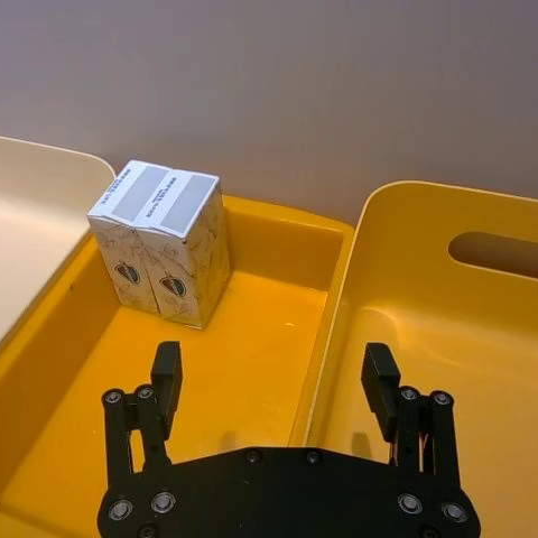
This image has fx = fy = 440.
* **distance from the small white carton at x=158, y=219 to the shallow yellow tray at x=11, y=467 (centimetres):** 18
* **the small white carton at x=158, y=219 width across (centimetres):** 10
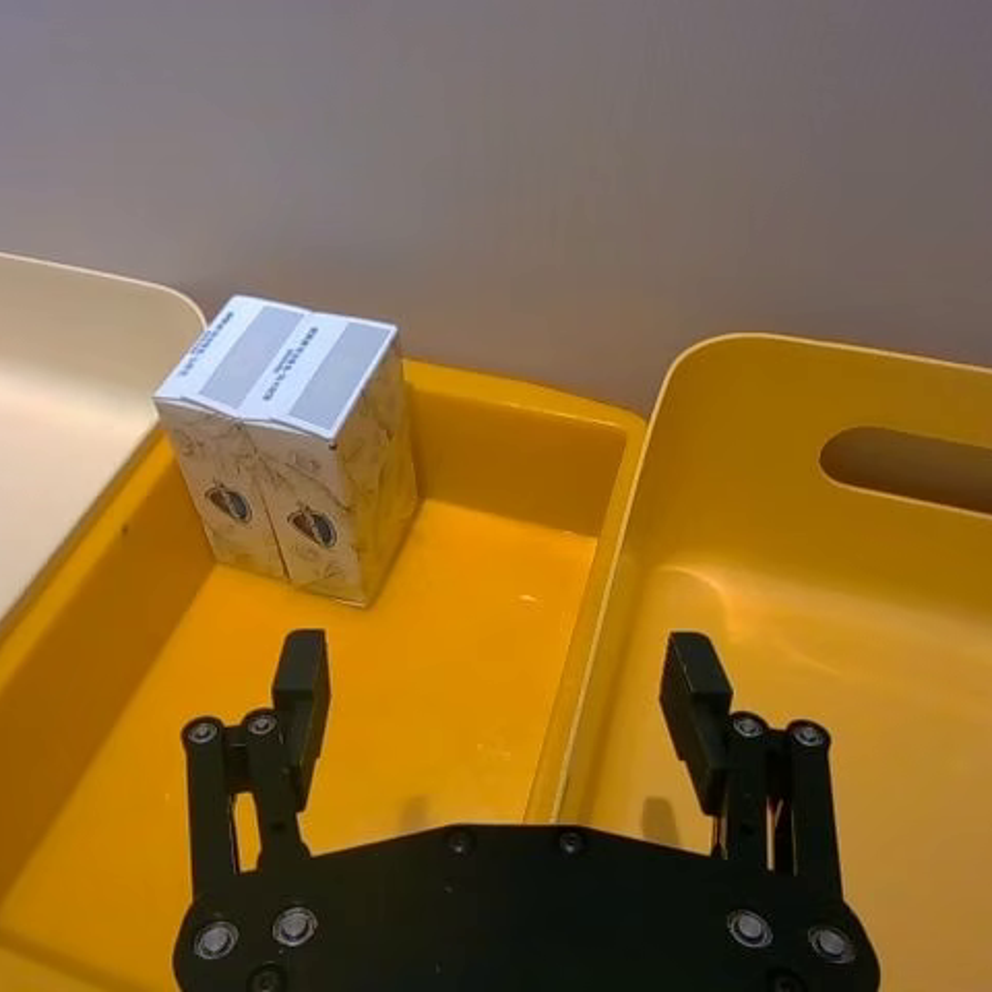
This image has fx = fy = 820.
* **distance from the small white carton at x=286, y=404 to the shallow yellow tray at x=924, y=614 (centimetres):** 26
